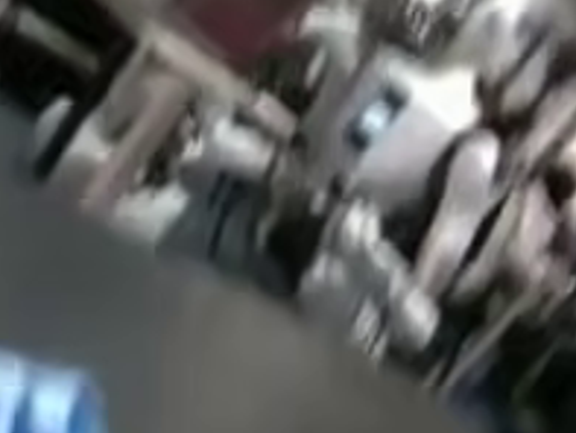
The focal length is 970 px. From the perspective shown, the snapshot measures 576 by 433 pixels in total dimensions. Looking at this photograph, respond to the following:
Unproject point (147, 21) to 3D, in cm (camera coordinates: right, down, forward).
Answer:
(-26.2, -35.6, 176.8)

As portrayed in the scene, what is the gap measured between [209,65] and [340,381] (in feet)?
3.661

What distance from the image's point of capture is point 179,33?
1.838 metres

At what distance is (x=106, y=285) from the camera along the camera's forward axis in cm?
57.6

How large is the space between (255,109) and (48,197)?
1.162m

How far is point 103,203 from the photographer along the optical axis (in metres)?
1.903

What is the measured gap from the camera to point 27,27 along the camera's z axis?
12.675 ft

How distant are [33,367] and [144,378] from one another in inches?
3.32

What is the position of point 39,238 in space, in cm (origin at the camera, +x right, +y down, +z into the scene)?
(-15.0, 1.3, 56.4)

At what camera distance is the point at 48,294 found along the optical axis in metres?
0.506

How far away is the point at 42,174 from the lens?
2530 mm

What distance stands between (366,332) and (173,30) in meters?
0.809

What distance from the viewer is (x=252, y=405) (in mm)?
577

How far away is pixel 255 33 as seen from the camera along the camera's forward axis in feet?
6.142

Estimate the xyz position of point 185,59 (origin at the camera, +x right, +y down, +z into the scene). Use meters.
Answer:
(-0.183, -0.271, 1.684)

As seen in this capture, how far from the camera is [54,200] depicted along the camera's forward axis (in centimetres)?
63.1

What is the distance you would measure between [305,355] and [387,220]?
1398 mm
